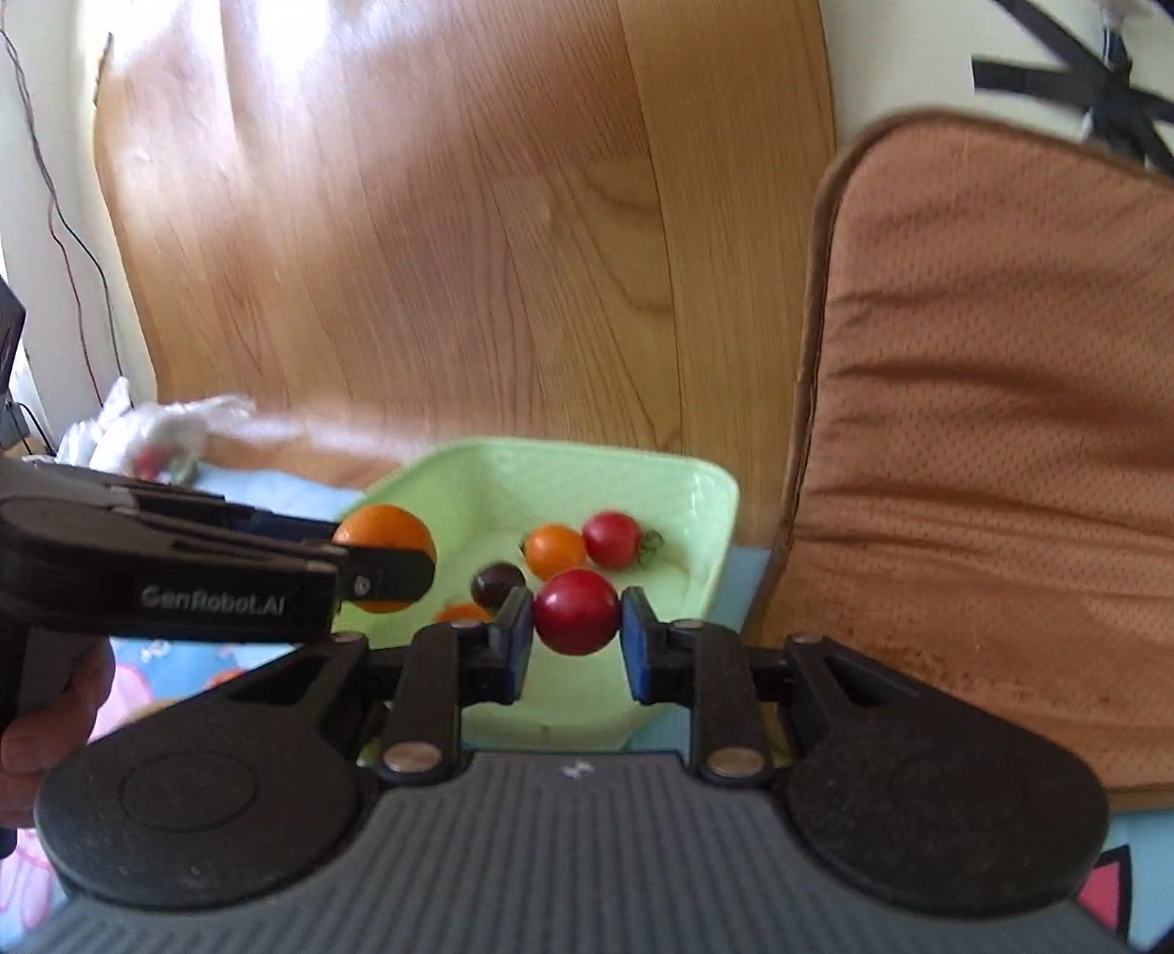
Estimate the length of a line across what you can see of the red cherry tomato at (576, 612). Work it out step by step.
Actual size ≈ 2.2 cm
Opposite edges: (576, 569), (576, 655)
Size in the image = 655 − 569 = 86 px
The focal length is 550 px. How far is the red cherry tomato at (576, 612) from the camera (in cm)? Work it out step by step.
Depth = focal length × actual size ÷ size in the image = 550 × 2.2 ÷ 86 = 14.1 cm
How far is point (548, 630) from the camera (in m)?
0.13
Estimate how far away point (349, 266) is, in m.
0.33
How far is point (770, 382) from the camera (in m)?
0.27
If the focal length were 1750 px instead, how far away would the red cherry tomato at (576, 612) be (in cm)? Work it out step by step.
Depth = focal length × actual size ÷ size in the image = 1750 × 2.2 ÷ 86 = 44.8 cm
